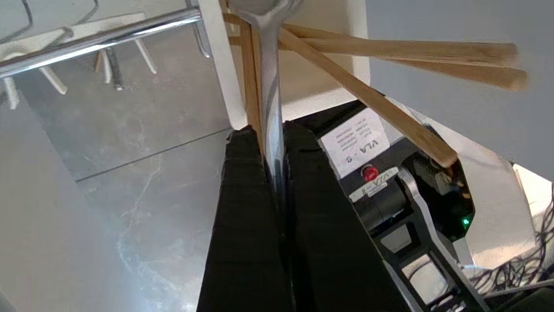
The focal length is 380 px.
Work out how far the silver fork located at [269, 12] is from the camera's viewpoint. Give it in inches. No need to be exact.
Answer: 5 in, roughly.
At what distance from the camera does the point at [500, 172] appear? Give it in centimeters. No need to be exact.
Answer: Estimated at 76 cm.
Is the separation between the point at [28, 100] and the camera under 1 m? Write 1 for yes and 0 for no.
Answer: 1
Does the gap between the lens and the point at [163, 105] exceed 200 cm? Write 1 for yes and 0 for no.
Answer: 0
